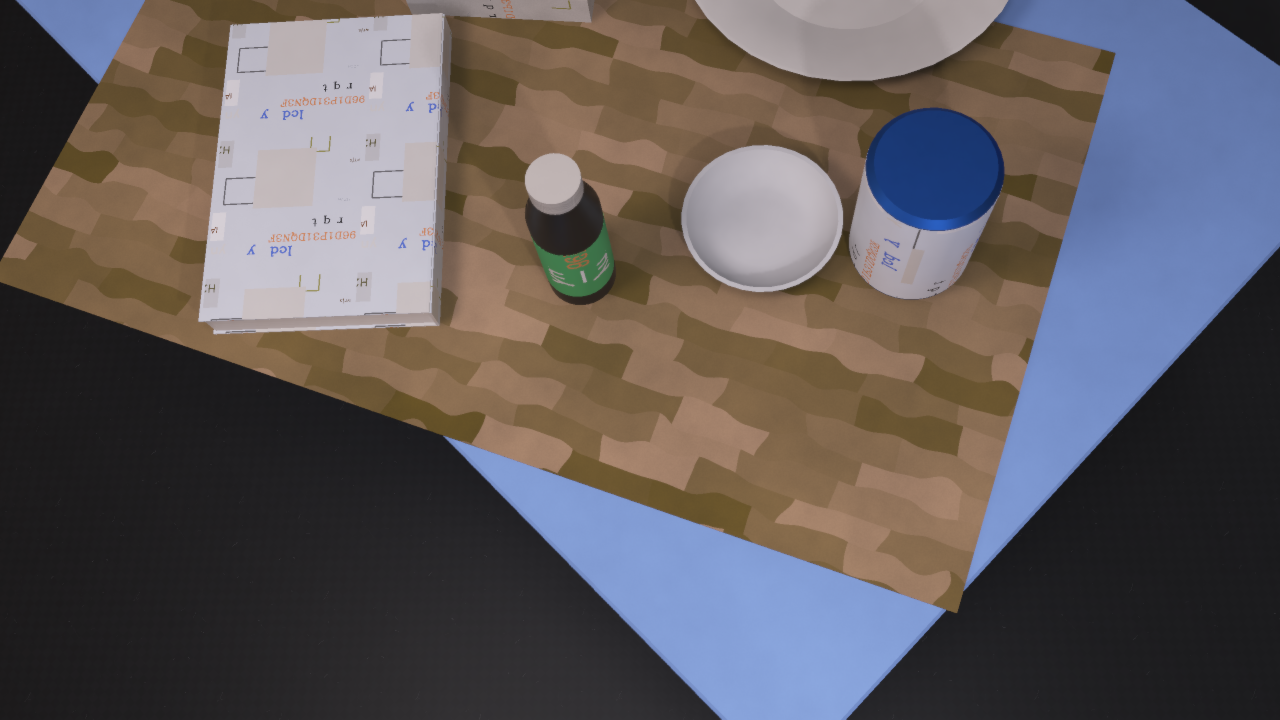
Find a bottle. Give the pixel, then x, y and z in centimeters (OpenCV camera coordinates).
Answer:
(568,230), at (-3.9, -7.1, 66.4)

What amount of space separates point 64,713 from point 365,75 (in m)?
0.934

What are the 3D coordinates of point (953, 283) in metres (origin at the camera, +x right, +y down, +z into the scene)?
(0.192, -0.047, 0.740)

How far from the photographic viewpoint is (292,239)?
0.762 meters

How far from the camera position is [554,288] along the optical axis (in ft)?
2.463

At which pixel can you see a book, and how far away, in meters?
(330, 176), 0.775 meters

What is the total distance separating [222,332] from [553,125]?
252mm

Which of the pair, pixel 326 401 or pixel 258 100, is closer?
pixel 258 100

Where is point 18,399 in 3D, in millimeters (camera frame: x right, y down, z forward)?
(-761, 48, 1483)

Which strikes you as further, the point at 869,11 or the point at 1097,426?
the point at 869,11

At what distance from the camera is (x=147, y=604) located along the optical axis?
1.391 metres

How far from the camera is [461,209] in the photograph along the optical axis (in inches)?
30.98

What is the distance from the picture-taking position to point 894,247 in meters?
0.679

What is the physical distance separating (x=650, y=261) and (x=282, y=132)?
255 millimetres

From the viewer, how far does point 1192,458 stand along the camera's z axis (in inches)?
53.37

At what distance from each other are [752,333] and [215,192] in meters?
0.355

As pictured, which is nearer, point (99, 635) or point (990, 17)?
point (990, 17)

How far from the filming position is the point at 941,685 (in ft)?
4.262

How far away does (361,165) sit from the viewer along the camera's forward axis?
2.544 ft
